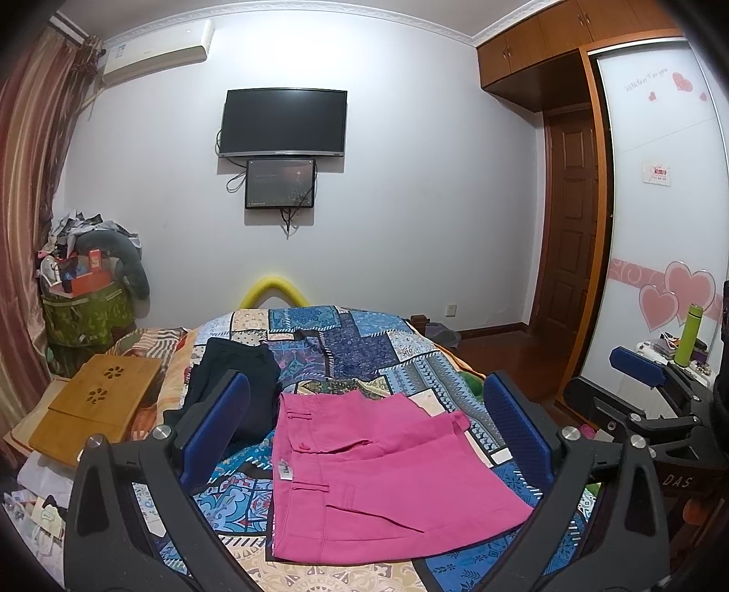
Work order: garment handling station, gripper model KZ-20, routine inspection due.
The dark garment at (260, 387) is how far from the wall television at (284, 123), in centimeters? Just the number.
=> 144.2
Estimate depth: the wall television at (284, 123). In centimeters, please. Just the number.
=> 134.3
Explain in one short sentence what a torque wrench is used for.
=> A torque wrench is used to tighten a bolt or nut to a set torque.
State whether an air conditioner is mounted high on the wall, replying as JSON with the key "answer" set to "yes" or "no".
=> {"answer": "yes"}
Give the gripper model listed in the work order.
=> KZ-20
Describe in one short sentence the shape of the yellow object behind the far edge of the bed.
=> It is a rounded arch, like an upside-down U.
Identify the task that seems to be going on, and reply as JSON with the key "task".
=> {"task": "folding clothes on a bed"}
